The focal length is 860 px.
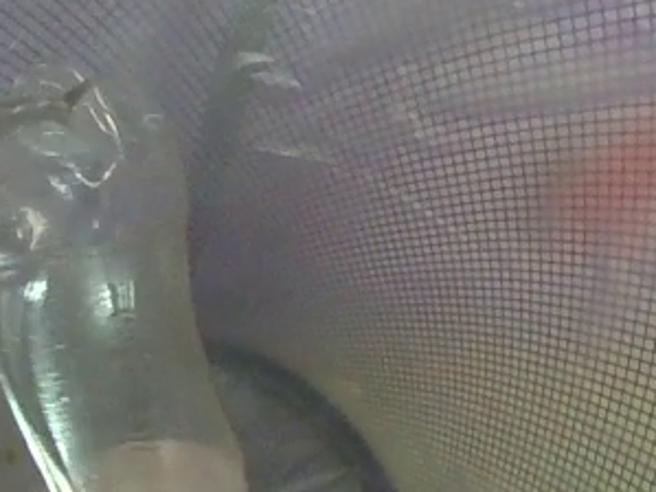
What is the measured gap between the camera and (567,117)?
205 mm

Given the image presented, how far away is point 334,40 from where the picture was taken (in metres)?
0.212

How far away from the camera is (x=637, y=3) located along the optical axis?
179mm

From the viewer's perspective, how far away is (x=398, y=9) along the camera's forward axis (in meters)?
0.204

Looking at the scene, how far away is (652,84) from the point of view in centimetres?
18.9

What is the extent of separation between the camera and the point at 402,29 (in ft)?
0.680

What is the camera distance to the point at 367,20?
0.680ft
